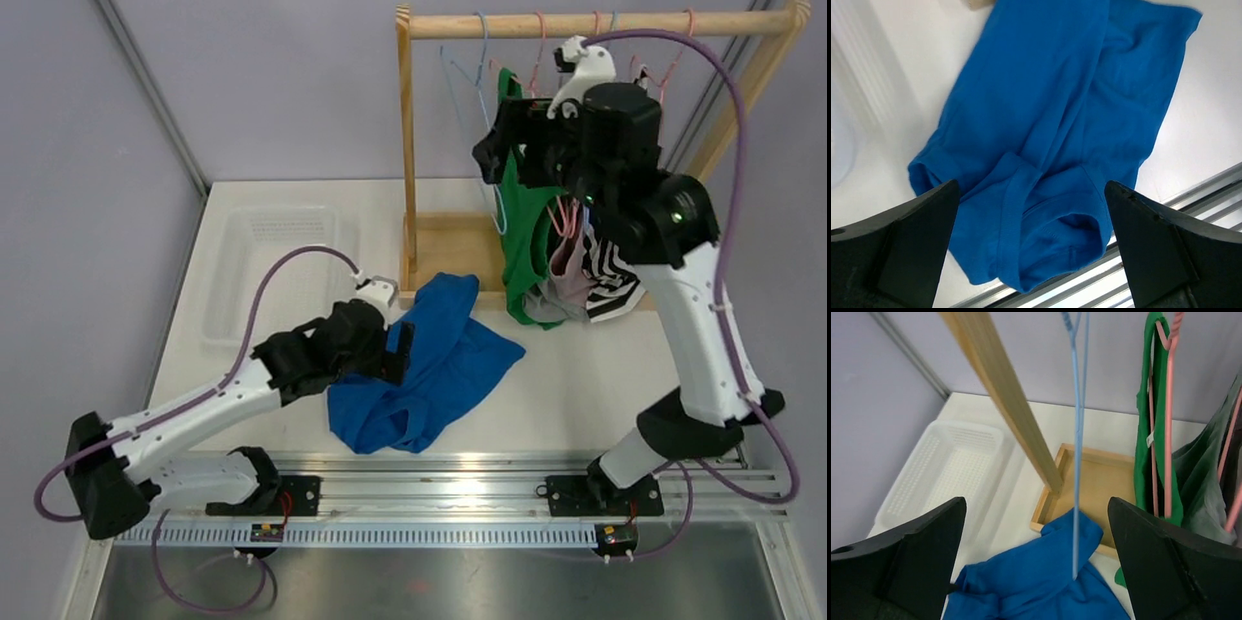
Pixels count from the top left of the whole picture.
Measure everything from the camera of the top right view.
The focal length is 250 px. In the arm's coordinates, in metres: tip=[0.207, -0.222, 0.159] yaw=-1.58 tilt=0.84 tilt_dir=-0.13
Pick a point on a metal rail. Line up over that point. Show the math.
Metal rail: at (1191, 205)
Going straight down, the gripper lands at: (1020, 171)
Offset right in the picture ≈ 0.231 m
Offset up in the picture ≈ -0.050 m
Picture right, in the arm's axes = (cos(yaw), sin(yaw)) = (cos(-1.58), sin(-1.58)) = (-0.009, -1.000)
Picture up, in the arm's axes = (-sin(yaw), cos(yaw)) = (1.000, -0.009)
Move = offset right × picture right + offset up × picture up = 0.231 × (-0.009, -1.000) + (-0.050) × (1.000, -0.009) = (-0.052, -0.231) m
New position = tip + move = (0.207, -0.222) + (-0.052, -0.231) = (0.155, -0.453) m
Length of the move = √((-0.052)² + (-0.231)²) = 0.237 m
Lined up before moving (within 0.02 m)? 0.237 ≥ 0.02, so no
